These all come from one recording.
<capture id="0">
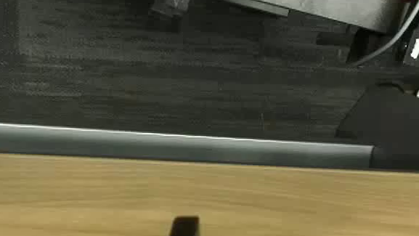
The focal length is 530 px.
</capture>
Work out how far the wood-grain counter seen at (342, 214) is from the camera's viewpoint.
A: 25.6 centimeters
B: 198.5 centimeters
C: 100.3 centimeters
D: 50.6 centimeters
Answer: D
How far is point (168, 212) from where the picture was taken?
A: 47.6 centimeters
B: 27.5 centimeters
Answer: A
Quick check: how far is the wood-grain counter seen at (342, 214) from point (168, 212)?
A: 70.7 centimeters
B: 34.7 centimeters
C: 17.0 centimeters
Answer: C
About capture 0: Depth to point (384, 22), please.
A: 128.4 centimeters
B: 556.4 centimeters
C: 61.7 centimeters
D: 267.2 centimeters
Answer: C
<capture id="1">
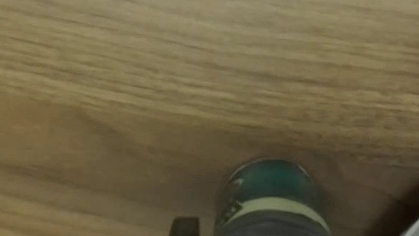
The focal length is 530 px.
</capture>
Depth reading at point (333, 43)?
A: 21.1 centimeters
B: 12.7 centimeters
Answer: A
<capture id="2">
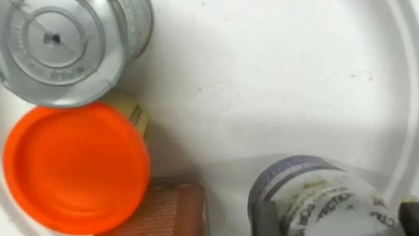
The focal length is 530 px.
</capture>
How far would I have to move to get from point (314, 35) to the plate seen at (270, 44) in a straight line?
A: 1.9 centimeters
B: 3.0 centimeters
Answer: A
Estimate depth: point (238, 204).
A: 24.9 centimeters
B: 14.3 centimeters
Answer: A
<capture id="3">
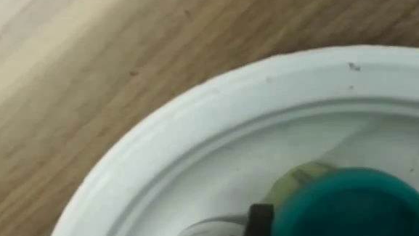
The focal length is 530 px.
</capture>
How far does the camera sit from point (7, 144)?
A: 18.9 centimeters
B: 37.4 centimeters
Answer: A
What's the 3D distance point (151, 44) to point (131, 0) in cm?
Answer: 1.5 centimeters
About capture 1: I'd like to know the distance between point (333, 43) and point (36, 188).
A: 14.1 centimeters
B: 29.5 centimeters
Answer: A
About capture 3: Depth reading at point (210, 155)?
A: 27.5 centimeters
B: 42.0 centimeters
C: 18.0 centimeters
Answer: C
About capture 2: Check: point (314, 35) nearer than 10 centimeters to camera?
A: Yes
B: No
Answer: B
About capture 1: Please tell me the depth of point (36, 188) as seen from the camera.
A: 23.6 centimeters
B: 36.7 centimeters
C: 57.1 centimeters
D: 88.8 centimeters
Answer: A
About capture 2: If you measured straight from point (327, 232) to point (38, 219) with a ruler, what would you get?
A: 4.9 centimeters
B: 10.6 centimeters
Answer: B
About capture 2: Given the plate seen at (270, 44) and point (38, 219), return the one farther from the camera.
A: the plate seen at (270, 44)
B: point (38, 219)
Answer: A
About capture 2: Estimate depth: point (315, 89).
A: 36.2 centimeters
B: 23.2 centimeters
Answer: B
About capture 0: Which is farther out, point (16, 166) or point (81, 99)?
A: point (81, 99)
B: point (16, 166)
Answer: A
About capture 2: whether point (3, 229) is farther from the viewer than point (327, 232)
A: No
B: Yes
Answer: B
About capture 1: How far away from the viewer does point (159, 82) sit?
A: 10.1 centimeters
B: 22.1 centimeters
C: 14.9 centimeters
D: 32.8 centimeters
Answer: B
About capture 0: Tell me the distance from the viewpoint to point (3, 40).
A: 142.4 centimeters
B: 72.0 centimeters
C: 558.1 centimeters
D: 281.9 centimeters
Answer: A
